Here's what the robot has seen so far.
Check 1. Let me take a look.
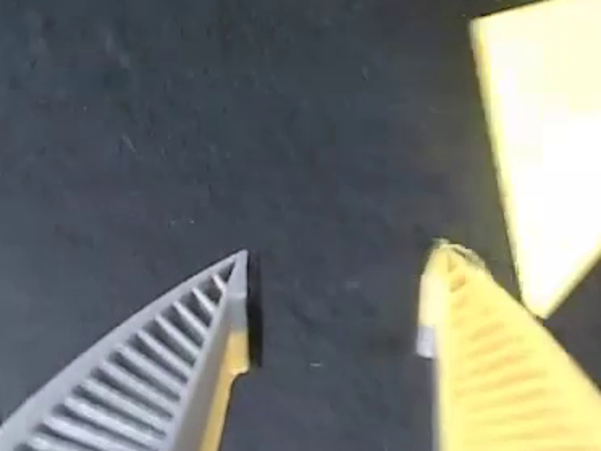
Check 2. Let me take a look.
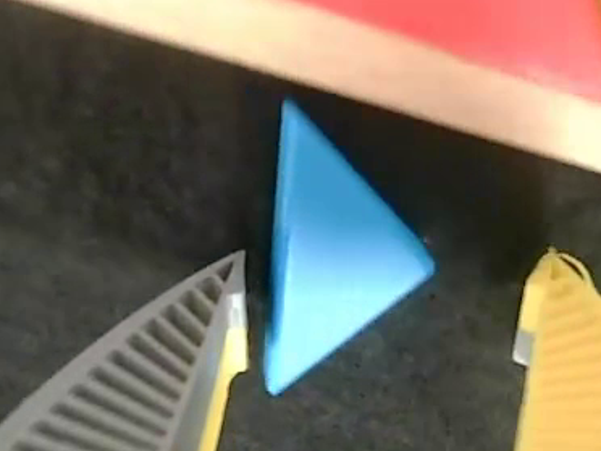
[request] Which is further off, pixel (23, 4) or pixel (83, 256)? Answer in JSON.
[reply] {"result": "pixel (83, 256)"}
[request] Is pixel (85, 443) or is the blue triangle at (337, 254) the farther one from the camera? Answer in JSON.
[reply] {"result": "blue triangle at (337, 254)"}
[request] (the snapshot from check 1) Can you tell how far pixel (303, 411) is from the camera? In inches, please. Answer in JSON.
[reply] {"result_in": 8.4}
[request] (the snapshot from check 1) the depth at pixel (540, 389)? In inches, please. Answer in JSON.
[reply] {"result_in": 3.9}
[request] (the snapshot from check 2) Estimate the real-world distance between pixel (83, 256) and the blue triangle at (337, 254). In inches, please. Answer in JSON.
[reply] {"result_in": 1.7}
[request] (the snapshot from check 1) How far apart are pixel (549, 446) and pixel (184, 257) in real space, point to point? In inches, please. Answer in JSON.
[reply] {"result_in": 5.5}
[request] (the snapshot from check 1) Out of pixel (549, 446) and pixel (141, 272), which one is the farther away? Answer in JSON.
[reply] {"result": "pixel (141, 272)"}
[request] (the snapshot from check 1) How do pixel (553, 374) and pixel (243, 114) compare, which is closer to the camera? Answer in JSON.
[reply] {"result": "pixel (553, 374)"}
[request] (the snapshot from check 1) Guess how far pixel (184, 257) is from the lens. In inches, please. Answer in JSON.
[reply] {"result_in": 8.4}
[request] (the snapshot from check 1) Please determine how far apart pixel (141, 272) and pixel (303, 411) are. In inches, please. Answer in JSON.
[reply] {"result_in": 2.5}
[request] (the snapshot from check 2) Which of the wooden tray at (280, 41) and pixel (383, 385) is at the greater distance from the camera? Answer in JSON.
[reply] {"result": "pixel (383, 385)"}
